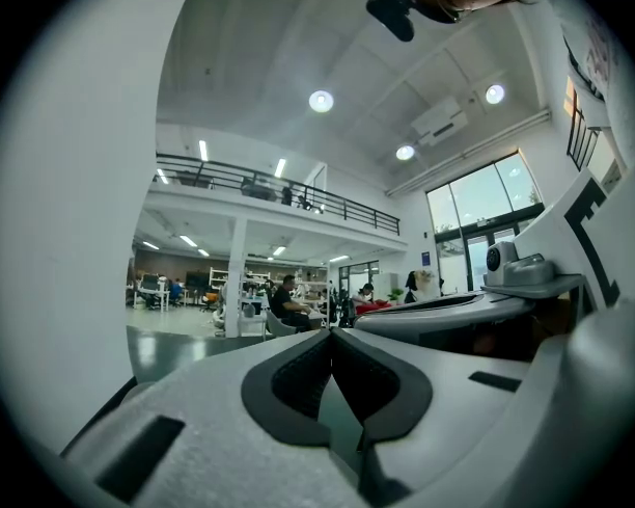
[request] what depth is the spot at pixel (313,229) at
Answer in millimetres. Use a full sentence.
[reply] In camera coordinates, the spot at pixel (313,229) has a depth of 3699 millimetres.
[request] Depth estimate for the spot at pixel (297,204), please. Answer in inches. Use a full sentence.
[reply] The spot at pixel (297,204) lies at roughly 165.9 inches from the camera.
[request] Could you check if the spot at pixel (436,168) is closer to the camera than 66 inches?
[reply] Nope
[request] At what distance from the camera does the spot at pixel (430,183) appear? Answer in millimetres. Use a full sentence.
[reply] The distance from the camera to the spot at pixel (430,183) is 4455 millimetres.
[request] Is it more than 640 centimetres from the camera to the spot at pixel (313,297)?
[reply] Nope
